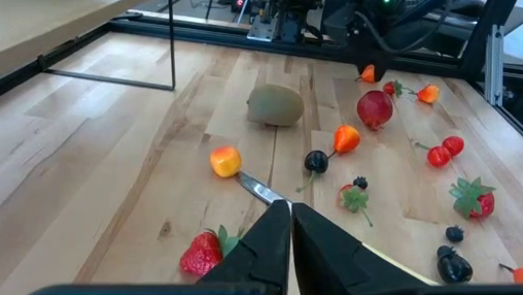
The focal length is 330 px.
If someone said the strawberry seen at (476, 199) is to the right of the kiwi seen at (274, 102) in this photo, would they be wrong?
Answer:
No.
To move the knife blade seen at (258, 189) onto the spot of the strawberry seen at (476, 199) by the shortest path, which way does it go in the image, left or right?
Answer:
Right.
